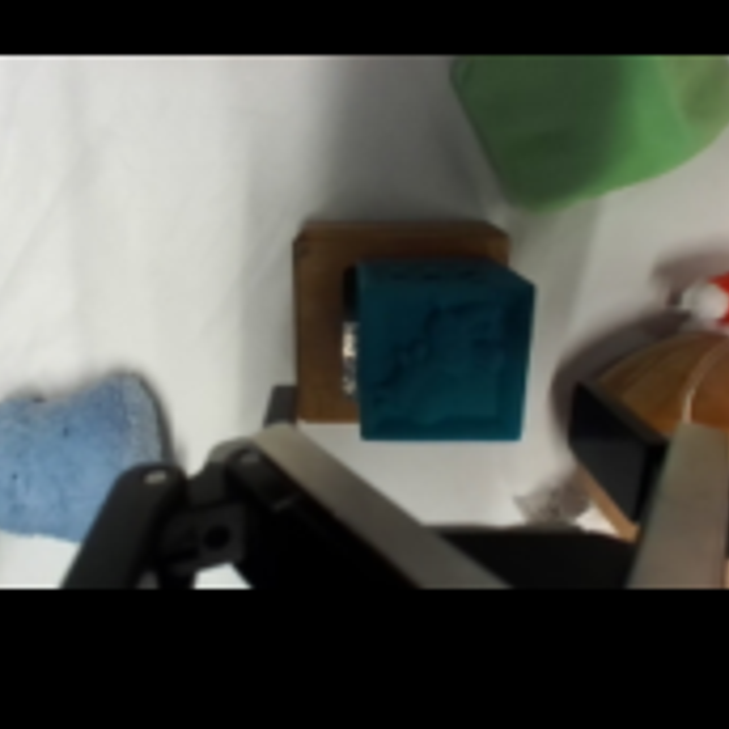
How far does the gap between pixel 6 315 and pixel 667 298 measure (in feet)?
1.08

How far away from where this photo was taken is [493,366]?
17.0cm

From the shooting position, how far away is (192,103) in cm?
21.7

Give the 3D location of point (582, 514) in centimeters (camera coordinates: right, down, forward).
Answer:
(11.9, 8.2, 29.5)

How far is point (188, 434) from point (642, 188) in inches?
10.01

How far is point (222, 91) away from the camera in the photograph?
216 millimetres

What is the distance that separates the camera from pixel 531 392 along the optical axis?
27.1 centimetres

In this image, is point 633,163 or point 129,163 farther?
point 129,163

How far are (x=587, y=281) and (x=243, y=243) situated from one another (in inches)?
6.54

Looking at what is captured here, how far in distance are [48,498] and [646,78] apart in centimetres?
29.6

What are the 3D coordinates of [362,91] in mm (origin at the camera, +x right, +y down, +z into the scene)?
(-1, -121, 218)

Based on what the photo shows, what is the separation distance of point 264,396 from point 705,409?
0.20 metres

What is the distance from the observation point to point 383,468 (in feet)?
0.93

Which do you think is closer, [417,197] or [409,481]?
[417,197]

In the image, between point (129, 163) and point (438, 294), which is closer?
point (438, 294)

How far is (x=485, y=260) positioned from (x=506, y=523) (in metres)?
0.16

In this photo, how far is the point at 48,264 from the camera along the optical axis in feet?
0.79

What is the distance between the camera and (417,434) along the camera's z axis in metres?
0.18

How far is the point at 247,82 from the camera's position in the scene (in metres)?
0.21

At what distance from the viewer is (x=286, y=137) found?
224 mm

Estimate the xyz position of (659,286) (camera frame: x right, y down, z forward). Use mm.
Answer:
(141, -38, 253)

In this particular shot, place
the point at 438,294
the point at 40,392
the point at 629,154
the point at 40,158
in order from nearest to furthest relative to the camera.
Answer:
1. the point at 438,294
2. the point at 629,154
3. the point at 40,158
4. the point at 40,392

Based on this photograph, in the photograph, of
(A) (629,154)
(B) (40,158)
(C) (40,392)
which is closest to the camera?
(A) (629,154)
